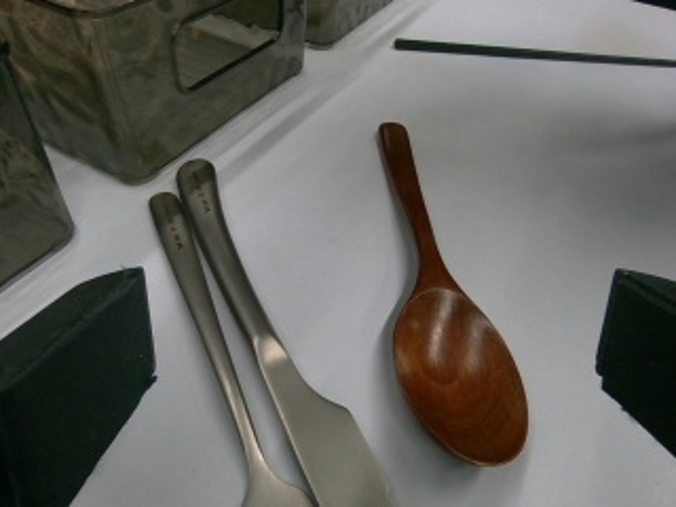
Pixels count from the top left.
Q1. Okay, point (208,163) versus the wooden spoon near (446,339): which one's closer to the camera? Tell me briefly.
A1. The wooden spoon near (446,339), it seems.

Q2. Please tell me the depth of point (5,79) as seen from the camera. Tell me briefly.
A2. Approximately 13.7 cm.

Q3. depth from camera for point (91,311)
Tell me briefly.
A3. Maybe 6.8 cm.

Q4. Guess how far point (451,64) is from the lens. Answer in a sentence.
A4. The depth is 33.1 cm.

Q5. Please report the distance between the lens and point (39,243). Answer in a sentence.
A5. The camera is 17.2 cm from point (39,243).

